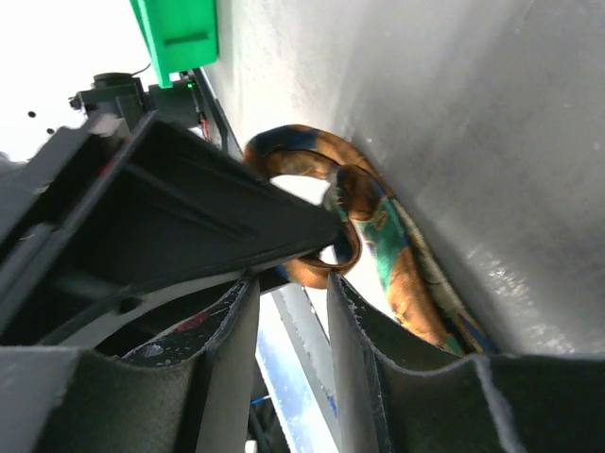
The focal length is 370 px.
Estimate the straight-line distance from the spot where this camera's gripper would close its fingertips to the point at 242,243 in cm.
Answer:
3.0

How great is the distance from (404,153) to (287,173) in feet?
0.197

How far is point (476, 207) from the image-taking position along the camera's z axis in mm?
114

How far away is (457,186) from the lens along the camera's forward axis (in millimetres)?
119

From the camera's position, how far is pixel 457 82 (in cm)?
10.7

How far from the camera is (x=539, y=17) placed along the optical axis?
0.266ft

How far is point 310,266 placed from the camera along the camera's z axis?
14.4 centimetres

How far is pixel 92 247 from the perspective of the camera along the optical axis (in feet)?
0.377

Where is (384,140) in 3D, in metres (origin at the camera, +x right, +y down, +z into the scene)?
(0.033, -0.036, 0.149)

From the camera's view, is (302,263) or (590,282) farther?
(302,263)

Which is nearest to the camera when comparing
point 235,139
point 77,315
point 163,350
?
point 163,350

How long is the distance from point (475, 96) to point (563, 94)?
2.5 cm

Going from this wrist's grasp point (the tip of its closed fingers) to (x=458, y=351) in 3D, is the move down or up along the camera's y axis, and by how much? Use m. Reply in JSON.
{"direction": "down", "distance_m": 0.022}

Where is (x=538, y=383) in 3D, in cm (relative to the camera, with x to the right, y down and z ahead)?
(2.1, 1.4, 3.3)

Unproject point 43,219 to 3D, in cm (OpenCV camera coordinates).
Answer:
(-7.6, -0.3, 10.7)

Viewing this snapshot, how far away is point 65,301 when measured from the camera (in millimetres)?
103

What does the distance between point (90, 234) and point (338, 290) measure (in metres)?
0.080

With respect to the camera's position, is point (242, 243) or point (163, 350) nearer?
point (163, 350)

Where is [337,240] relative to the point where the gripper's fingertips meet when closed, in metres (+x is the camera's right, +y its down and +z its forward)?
(0.018, -0.016, 0.001)

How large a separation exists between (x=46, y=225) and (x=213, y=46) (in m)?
0.301

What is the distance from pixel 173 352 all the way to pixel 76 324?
44 millimetres

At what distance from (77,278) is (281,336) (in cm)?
38.3

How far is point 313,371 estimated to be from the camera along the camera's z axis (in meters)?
0.362

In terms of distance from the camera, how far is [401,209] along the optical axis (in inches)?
5.85

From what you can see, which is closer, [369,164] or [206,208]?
[206,208]

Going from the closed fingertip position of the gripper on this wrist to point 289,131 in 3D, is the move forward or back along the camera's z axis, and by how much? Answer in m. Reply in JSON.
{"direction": "forward", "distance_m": 0.021}

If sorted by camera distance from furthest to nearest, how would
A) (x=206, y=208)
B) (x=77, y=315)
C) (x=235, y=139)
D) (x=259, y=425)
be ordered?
(x=259, y=425)
(x=235, y=139)
(x=206, y=208)
(x=77, y=315)
